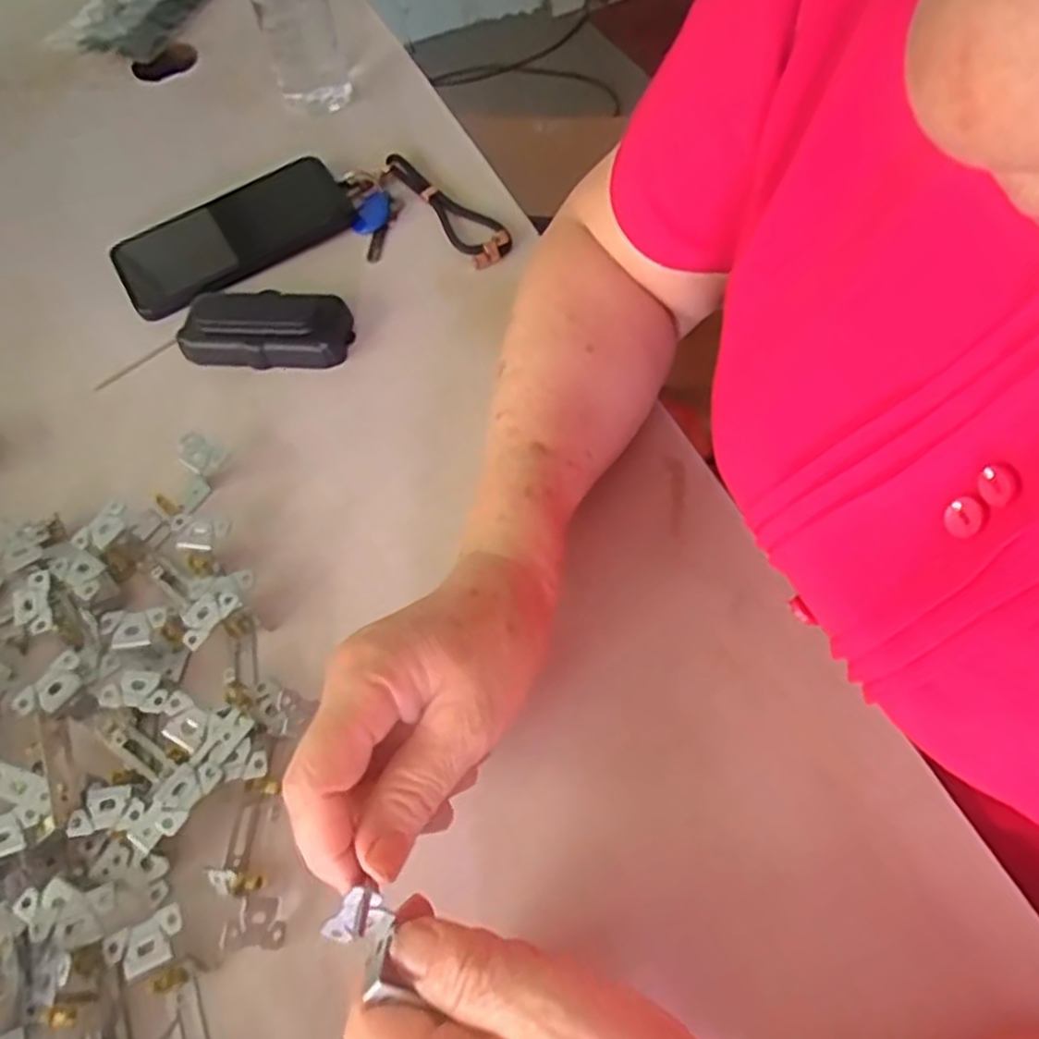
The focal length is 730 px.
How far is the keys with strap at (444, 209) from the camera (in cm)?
51.6
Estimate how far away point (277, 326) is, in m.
0.460
